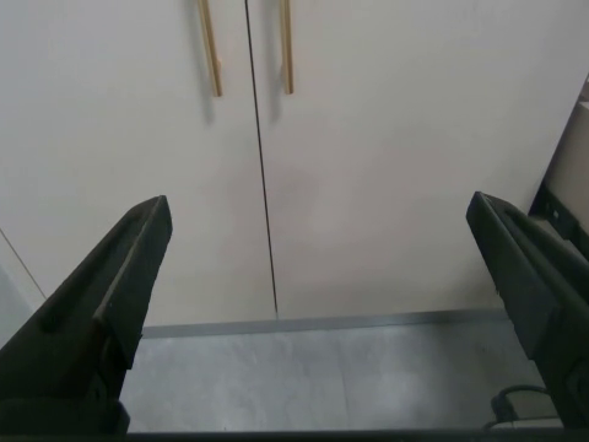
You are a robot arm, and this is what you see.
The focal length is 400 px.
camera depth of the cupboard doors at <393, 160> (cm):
50.9
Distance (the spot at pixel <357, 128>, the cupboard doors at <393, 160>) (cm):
6.7
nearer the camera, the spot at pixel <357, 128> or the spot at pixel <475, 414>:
spot at pixel <357, 128>
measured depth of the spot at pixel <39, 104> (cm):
43.3
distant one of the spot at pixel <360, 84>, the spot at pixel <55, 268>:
spot at pixel <55, 268>
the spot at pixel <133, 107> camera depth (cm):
44.1
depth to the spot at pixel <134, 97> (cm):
43.4
